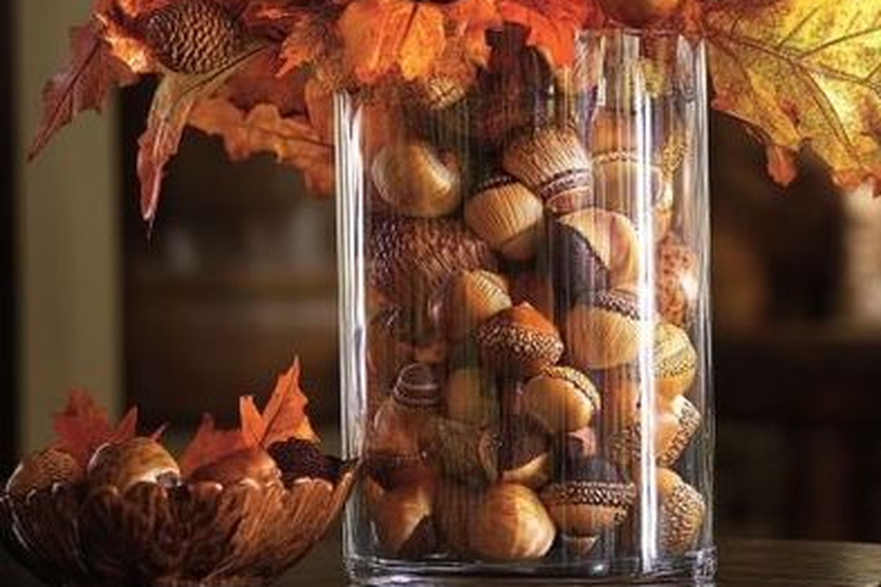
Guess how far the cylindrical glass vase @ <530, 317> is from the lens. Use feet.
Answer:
As far as I can tell, the cylindrical glass vase @ <530, 317> is 6.5 feet from the camera.
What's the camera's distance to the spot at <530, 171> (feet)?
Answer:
From where the picture was taken, the spot at <530, 171> is about 6.5 feet away.
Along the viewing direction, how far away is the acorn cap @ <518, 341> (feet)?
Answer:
Along the camera's viewing axis, the acorn cap @ <518, 341> is 6.5 feet out.
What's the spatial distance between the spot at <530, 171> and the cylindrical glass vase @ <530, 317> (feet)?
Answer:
The segment joining the spot at <530, 171> and the cylindrical glass vase @ <530, 317> has a length of 0.2 feet.
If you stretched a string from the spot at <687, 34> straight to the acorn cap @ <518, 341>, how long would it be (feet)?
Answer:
The real-world distance between the spot at <687, 34> and the acorn cap @ <518, 341> is approximately 0.6 feet.
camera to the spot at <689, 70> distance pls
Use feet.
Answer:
The spot at <689, 70> appears at a camera distance of 6.7 feet.
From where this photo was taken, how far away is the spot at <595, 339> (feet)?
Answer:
The distance between the lens and the spot at <595, 339> is 6.5 feet.
